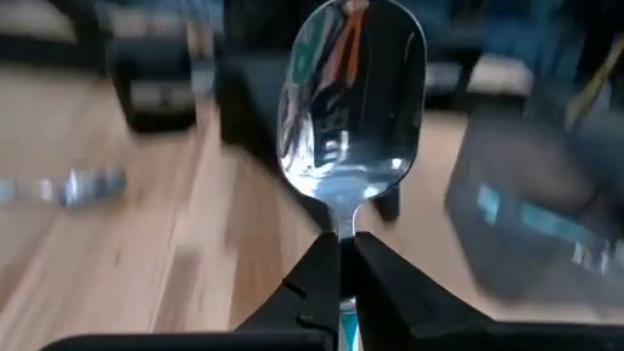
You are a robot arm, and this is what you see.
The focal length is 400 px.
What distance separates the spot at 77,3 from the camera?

38.6 cm

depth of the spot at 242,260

27.9 cm

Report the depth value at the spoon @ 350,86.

9.7 cm

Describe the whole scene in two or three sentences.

A shiny metal spoon is held upright, bowl end up, by a black gripper at the bottom of the view. Behind it is a light wooden surface with several blurry dark and grey objects on it. The background is out of focus, with dark and bluish areas at the top.

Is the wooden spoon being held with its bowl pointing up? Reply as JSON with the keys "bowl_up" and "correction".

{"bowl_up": true, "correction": "The spoon is shiny metal, not wooden."}

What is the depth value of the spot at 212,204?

31.5 cm

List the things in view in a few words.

Spoon, black gripper, wooden surface, blurry dark and grey objects

